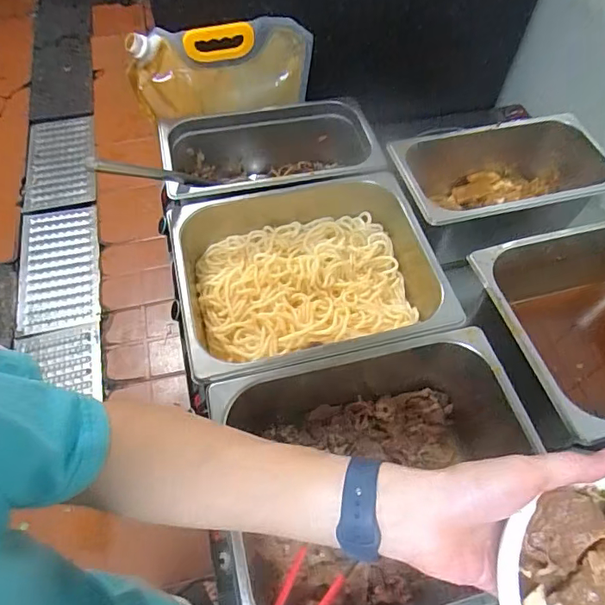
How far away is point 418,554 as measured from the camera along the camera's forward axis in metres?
0.296

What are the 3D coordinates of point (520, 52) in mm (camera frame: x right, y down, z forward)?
(473, -542, 1065)

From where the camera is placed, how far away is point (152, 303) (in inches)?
71.21

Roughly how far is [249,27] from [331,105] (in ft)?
0.560

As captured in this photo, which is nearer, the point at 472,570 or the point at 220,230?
the point at 472,570

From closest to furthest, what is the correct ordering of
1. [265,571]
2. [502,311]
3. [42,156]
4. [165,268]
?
1. [265,571]
2. [502,311]
3. [165,268]
4. [42,156]

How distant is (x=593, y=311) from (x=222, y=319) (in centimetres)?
60.9

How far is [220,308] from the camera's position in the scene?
0.643 metres

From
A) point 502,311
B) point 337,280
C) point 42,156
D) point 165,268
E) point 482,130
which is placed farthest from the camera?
point 42,156

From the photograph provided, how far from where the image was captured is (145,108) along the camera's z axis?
2.623 feet

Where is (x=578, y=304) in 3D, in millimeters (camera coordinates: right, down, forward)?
(455, 4, 809)

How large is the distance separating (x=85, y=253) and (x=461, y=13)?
1680mm

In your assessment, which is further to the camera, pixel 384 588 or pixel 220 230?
pixel 220 230

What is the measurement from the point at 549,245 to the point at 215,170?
1.780 feet

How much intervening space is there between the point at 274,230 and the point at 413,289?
0.704 feet

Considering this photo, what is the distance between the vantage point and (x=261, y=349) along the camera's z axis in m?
0.613

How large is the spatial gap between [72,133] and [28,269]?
3.047ft

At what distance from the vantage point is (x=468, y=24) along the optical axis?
2.955 ft

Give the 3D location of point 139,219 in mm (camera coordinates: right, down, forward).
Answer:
(-696, -355, 2096)

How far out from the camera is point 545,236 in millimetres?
648

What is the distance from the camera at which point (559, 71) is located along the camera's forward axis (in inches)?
38.75

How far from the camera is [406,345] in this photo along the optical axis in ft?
1.832
